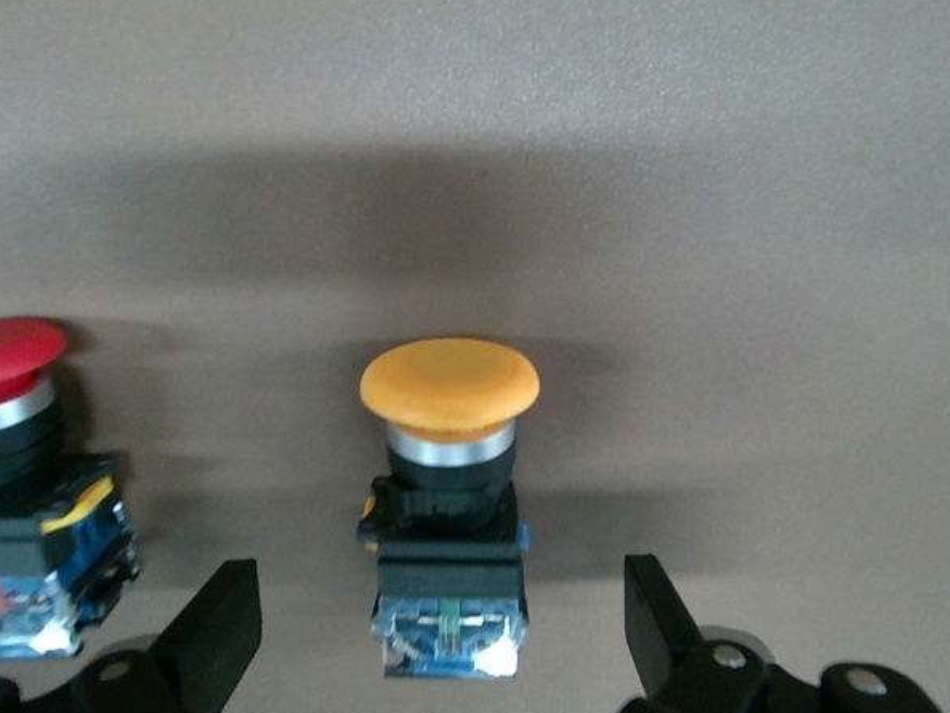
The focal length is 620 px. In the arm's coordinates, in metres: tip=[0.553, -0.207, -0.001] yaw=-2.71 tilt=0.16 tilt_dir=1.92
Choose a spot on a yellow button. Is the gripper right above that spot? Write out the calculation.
Yellow button: pixel (447, 502)
Spot straight below the gripper: (441, 567)
Offset right in the image ~ 0.003 m
Offset up in the image ~ 0.031 m
Image right, in the arm's axes = (cos(yaw), sin(yaw)) = (cos(-2.71), sin(-2.71)) = (-0.908, -0.418)
Image up, in the arm's axes = (-sin(yaw), cos(yaw)) = (0.418, -0.908)
Move = offset right * image right + offset up * image up = 0.003 * (-0.908, -0.418) + 0.031 * (0.418, -0.908) = (0.010, -0.029) m
Goal = tip + move = (0.553, -0.207) + (0.010, -0.029) = (0.563, -0.236) m
Distance to move = sqrt(0.010**2 + (-0.029)**2) = 0.031 m
Lined up (within 0.02 m)? 0.031 >= 0.02, so no
